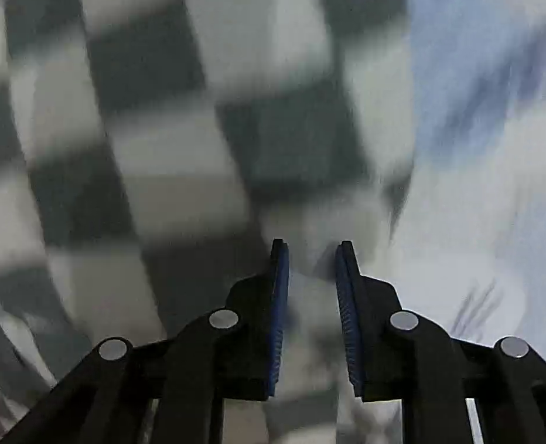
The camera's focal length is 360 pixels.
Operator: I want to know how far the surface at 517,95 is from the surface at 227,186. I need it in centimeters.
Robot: approx 13.8 centimeters
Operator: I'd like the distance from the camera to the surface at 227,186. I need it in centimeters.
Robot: About 13.9 centimeters.
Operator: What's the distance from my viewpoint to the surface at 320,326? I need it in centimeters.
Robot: 15.4 centimeters.
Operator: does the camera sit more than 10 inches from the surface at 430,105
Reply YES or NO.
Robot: NO
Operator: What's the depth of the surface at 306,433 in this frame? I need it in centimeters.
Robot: Close to 17.8 centimeters.
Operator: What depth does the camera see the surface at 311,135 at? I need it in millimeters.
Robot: 133 millimeters from the camera.
